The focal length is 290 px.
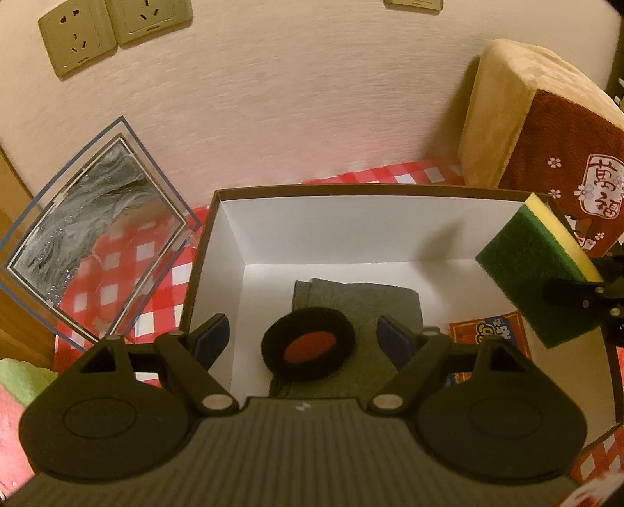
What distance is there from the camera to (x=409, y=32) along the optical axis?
0.899 ft

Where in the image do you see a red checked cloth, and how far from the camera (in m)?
(117, 280), 0.272 m

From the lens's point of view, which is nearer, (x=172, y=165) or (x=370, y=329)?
(x=370, y=329)

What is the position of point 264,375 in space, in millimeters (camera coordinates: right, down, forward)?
(-37, 122, 259)

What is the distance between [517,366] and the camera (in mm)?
66

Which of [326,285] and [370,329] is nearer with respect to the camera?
[370,329]

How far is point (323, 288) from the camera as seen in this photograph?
0.298 m

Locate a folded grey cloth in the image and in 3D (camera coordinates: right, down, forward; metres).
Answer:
(370, 308), at (0.066, 0.059, 0.276)

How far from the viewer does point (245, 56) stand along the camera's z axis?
0.877 ft

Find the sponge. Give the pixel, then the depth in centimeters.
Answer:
[538,273], 15.5 centimeters

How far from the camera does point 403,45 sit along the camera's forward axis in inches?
11.34

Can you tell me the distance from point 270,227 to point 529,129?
0.886 feet

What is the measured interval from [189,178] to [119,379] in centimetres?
35.4

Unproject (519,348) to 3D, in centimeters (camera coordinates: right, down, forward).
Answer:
(24.2, 11.2, 24.5)

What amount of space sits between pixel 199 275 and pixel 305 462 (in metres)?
0.179

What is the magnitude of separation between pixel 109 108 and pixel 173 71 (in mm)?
91

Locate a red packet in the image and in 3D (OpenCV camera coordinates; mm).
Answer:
(465, 332), at (173, 90, 266)

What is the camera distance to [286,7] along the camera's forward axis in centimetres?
23.1

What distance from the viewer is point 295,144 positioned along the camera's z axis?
378 mm

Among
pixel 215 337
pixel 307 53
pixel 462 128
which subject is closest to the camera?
pixel 215 337

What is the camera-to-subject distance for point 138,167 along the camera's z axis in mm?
281
